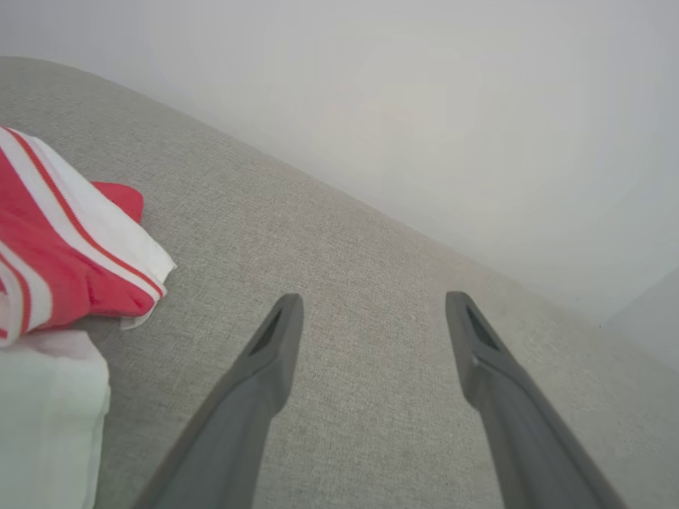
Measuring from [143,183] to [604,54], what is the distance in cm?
53.2

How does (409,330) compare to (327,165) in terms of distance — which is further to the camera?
(327,165)

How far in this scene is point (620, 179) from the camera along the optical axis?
49.6 centimetres

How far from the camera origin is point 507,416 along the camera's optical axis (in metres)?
0.066

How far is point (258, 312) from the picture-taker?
0.243 meters

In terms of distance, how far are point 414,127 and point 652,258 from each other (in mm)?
497

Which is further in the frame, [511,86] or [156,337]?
[511,86]

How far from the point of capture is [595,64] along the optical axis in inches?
16.19

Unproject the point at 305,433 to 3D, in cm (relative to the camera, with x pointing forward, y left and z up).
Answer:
(20.1, 1.8, -9.7)

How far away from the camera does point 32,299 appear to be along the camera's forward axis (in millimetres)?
131

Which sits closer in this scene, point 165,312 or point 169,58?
point 165,312

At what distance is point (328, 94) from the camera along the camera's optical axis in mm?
464

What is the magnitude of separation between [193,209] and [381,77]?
293 mm

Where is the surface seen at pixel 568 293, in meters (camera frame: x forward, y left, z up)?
(0.628, -0.423, -0.073)

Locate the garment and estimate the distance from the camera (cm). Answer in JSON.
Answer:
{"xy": [0, 232], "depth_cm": 13.9}

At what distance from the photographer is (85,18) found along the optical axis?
17.65 inches

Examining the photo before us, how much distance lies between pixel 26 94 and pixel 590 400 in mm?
578

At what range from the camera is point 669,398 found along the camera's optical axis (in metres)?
0.400
